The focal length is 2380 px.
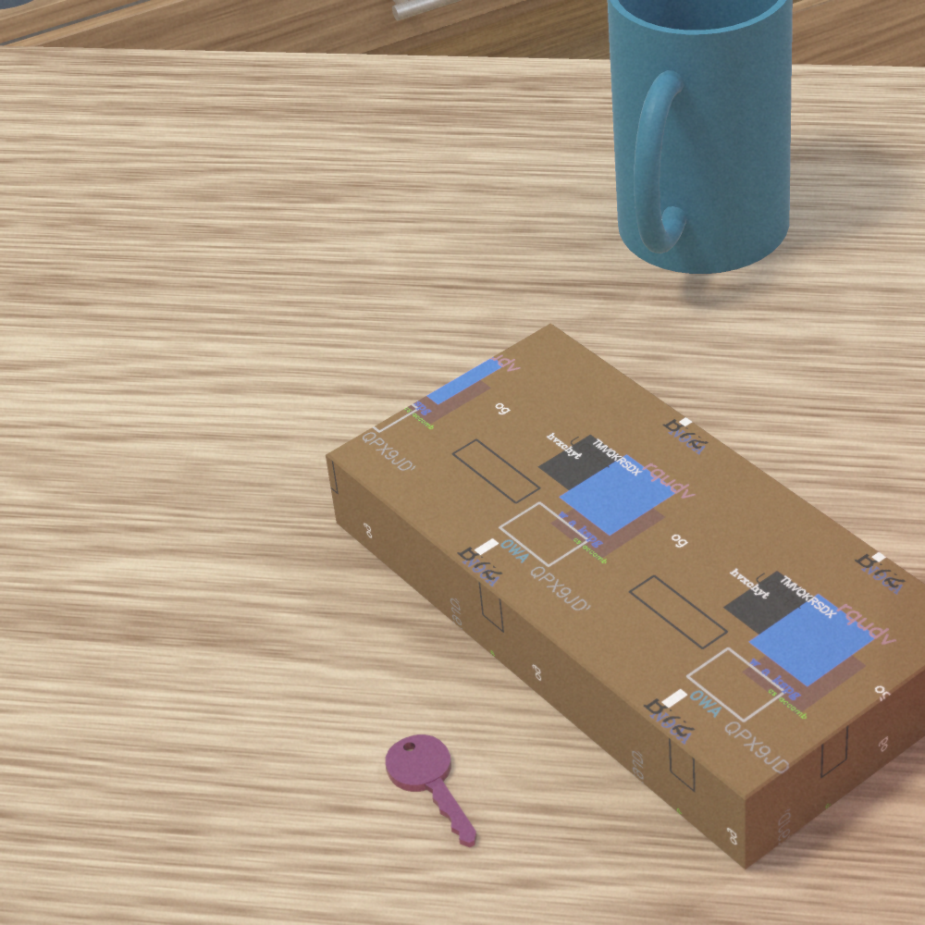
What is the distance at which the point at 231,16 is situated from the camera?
1.652 meters

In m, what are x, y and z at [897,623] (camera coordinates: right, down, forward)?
(0.142, 0.053, 0.775)

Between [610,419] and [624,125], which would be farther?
[624,125]

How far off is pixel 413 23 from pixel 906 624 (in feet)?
3.389

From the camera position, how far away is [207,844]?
77.7cm

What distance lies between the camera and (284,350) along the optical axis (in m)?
0.962

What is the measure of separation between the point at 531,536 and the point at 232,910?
0.164 m

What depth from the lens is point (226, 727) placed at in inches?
32.04

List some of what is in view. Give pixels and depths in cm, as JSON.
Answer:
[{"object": "mug", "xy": [701, 129], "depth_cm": 92.8}, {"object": "key", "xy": [429, 777], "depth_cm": 78.5}]

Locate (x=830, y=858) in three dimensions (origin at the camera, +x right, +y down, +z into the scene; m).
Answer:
(0.116, 0.125, 0.752)

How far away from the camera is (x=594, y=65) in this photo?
1.096 metres

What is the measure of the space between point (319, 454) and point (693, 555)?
0.572 ft

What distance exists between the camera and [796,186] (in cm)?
101.5

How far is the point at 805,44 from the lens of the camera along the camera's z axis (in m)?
1.772

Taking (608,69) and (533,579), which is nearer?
(533,579)

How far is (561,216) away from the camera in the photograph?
101.3 cm

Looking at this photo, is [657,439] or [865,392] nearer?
[657,439]

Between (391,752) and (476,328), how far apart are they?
0.227 meters
